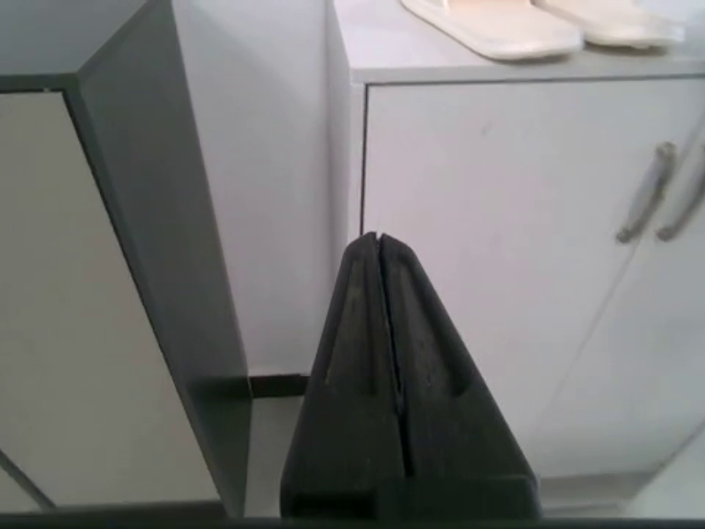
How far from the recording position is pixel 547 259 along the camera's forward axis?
0.398 meters

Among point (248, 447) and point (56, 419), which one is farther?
point (248, 447)

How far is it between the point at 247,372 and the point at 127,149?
578 mm

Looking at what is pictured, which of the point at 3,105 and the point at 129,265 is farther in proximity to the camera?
the point at 129,265

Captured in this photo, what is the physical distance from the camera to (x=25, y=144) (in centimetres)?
29.5

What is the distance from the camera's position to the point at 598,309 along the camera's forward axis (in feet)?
1.469

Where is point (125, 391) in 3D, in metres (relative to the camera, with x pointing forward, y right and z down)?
(0.469, -0.227, 0.127)

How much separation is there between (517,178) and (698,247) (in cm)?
19.2

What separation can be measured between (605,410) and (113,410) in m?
0.563

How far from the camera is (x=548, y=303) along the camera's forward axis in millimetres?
436

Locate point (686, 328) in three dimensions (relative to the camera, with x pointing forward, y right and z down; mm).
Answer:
(481, 334, 64)

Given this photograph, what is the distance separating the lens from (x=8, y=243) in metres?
0.341

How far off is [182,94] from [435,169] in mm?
313

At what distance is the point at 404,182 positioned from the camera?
33.4 cm

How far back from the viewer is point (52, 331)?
15.96 inches

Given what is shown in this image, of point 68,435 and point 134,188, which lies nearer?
point 134,188

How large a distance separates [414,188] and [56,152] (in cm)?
23.8

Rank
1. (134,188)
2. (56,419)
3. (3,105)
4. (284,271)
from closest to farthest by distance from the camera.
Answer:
(3,105) → (134,188) → (56,419) → (284,271)

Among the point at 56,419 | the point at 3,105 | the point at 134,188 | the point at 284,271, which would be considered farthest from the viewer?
the point at 284,271

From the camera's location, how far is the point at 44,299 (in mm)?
379

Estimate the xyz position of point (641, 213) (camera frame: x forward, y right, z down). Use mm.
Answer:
(374, 223, -39)

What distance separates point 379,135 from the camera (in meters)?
0.308

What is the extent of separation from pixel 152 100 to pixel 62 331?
21.4 cm
